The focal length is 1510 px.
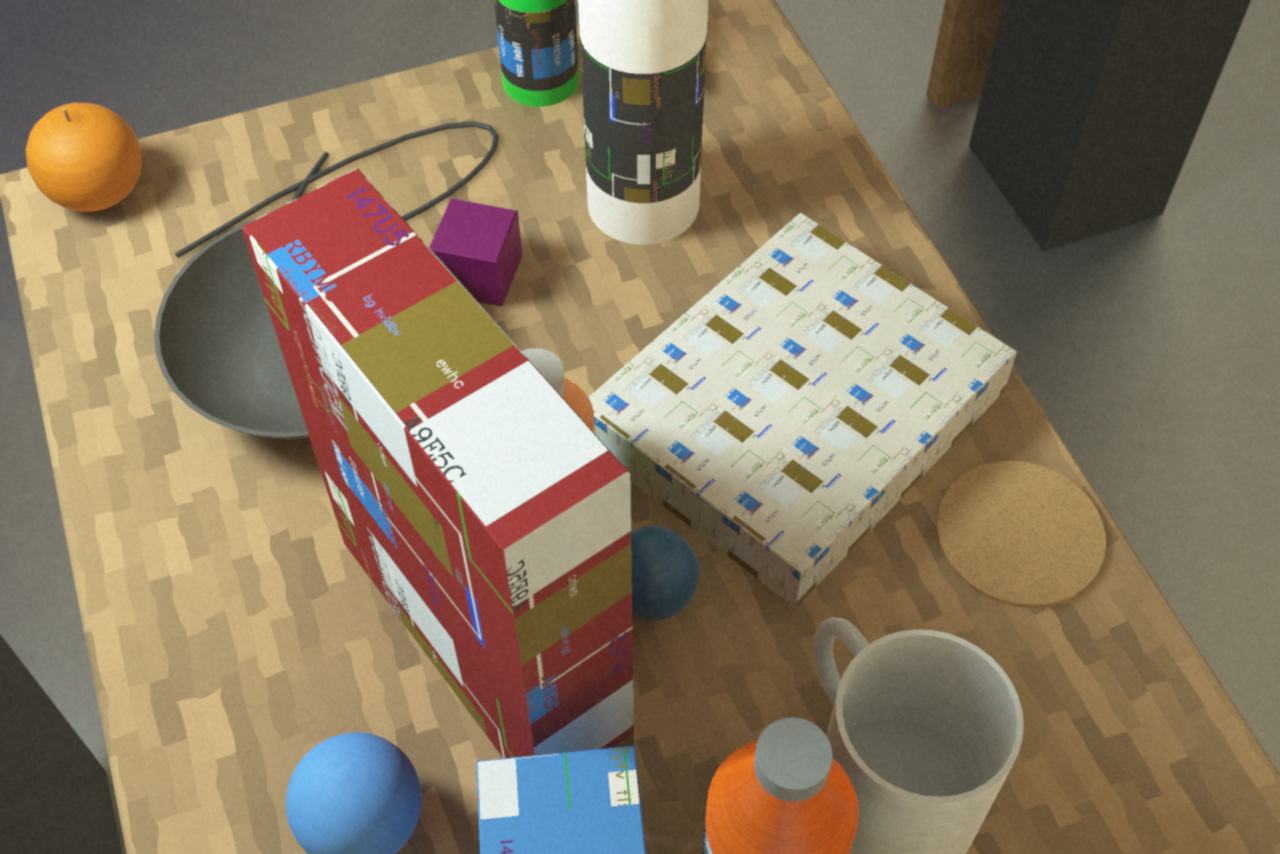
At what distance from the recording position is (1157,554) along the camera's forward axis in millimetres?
1948

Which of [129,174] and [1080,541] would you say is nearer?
[1080,541]

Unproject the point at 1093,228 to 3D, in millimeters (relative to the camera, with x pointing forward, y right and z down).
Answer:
(2235, 670, -293)

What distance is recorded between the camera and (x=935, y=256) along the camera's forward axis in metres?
1.002

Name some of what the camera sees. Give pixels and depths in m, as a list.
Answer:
- bottle (781, 796): 0.596 m
- ball (353, 797): 0.725 m

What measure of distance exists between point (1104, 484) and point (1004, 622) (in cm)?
123.1

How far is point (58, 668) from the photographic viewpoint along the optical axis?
1.861 metres

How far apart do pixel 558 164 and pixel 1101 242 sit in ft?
4.637

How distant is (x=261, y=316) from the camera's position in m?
0.967

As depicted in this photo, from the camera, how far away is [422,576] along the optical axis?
0.725m

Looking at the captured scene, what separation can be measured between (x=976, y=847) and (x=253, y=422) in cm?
47.8

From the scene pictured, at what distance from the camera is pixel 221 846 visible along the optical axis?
77.7 centimetres

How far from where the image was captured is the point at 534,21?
1.019 m

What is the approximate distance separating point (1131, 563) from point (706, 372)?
26.9cm

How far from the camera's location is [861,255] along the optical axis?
3.110ft

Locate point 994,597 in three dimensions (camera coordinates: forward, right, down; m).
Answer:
(0.854, 0.200, 0.096)

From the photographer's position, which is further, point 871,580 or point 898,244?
point 898,244

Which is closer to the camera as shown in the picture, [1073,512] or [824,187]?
[1073,512]
